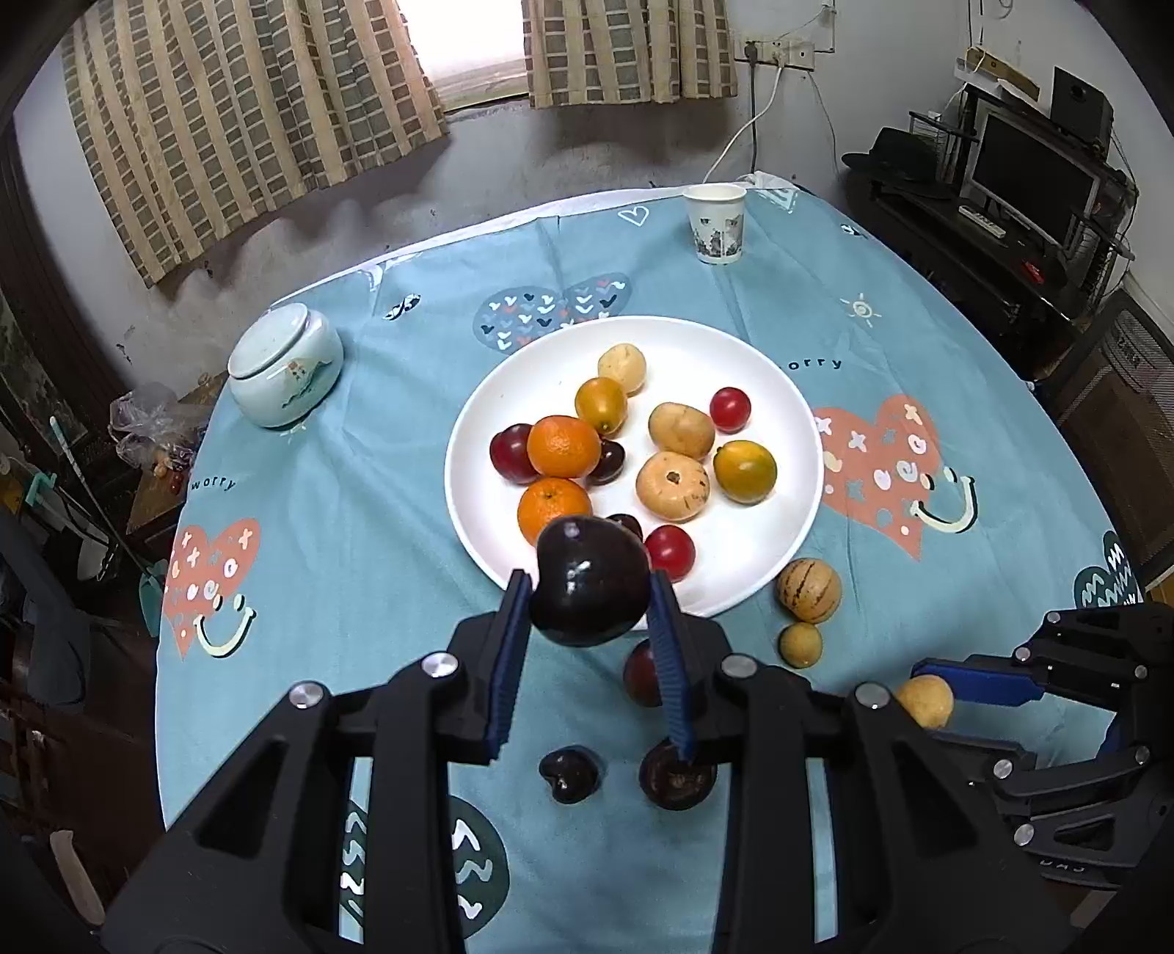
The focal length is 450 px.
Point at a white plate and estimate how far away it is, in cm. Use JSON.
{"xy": [743, 544], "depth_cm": 26.8}
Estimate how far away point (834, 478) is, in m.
0.290
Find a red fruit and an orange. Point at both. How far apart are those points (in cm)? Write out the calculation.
Red fruit: pixel (670, 548), depth: about 24.6 cm
Orange: pixel (552, 498), depth: about 26.0 cm
Difference across the image: about 7.2 cm
Depth difference = 26.0 - 24.6 = 1.4 cm
Distance = sqrt(difference across the image^2 + depth difference^2) = sqrt(7.2^2 + 1.4^2) = 7.3 cm
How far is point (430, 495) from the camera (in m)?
0.322
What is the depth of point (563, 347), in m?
0.364
